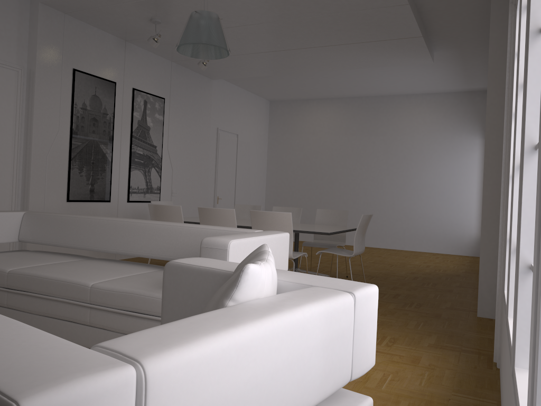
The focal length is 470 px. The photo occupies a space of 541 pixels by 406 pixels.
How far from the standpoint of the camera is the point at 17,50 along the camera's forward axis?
224 inches

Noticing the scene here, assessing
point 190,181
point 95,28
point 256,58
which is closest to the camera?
point 95,28

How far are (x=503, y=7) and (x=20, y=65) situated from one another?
215 inches

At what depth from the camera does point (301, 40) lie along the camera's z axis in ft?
22.0

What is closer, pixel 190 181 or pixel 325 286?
pixel 325 286

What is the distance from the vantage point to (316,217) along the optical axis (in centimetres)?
673

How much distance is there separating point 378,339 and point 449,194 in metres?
7.20

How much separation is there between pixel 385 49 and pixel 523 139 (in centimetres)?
568

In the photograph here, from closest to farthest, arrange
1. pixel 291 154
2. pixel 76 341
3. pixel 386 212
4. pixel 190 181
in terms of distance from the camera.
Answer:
pixel 76 341, pixel 190 181, pixel 386 212, pixel 291 154

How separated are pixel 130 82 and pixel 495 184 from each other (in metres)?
5.35

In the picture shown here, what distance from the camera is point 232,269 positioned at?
5.18 ft

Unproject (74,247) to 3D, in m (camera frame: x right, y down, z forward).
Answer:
(-1.55, 0.43, 3.72)

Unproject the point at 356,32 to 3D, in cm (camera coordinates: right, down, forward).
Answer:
(115, -215, 628)

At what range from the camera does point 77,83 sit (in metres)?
6.29

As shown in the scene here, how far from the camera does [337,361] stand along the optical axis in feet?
3.93

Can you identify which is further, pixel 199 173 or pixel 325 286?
pixel 199 173

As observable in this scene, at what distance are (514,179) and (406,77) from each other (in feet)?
23.7

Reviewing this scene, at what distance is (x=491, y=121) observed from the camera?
15.0 ft

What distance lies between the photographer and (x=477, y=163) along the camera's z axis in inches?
390

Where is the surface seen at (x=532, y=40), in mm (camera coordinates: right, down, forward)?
(909, -530, 1627)

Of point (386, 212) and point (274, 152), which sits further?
point (274, 152)

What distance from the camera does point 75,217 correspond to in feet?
12.4

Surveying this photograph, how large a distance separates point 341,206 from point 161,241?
8164mm
